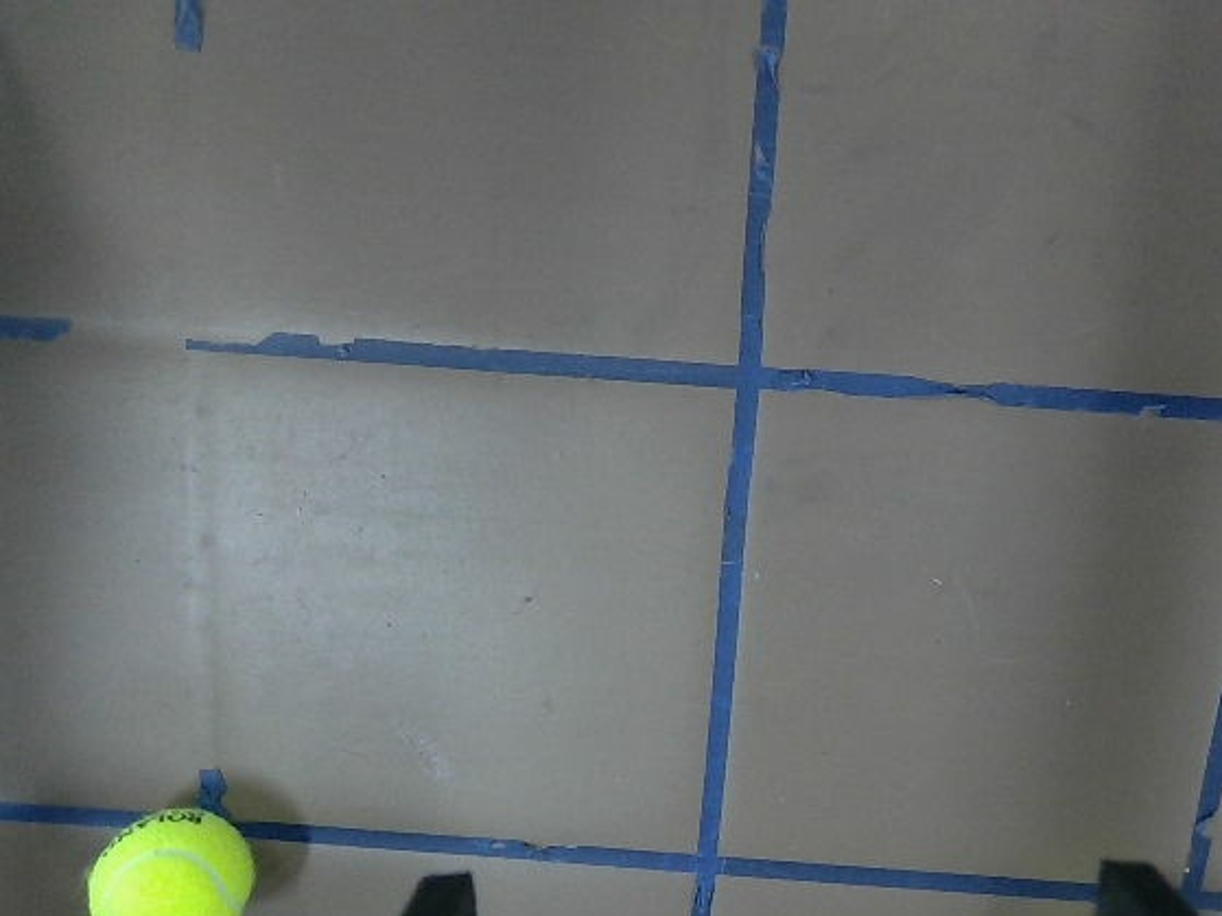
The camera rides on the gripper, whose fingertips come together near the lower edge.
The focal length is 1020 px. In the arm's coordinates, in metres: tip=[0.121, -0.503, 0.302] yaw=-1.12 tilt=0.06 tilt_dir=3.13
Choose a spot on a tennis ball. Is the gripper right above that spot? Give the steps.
Tennis ball: pixel (171, 879)
Going straight down, the gripper lands at: (748, 543)
Offset right in the image ≈ -0.257 m
Offset up in the image ≈ -0.138 m
Image right, in the arm's axes = (cos(yaw), sin(yaw)) = (cos(-1.12), sin(-1.12)) = (0.436, -0.900)
Image up, in the arm's axes = (-sin(yaw), cos(yaw)) = (0.900, 0.436)
Move = offset right · image right + offset up · image up = -0.257 · (0.436, -0.900) + (-0.138) · (0.900, 0.436) = (-0.236, 0.171) m
Target = tip + move = (0.121, -0.503) + (-0.236, 0.171) = (-0.115, -0.332) m
Length of the move = √((-0.236)² + 0.171²) = 0.291 m
Lined up (within 0.02 m)? 0.291 ≥ 0.02, so no
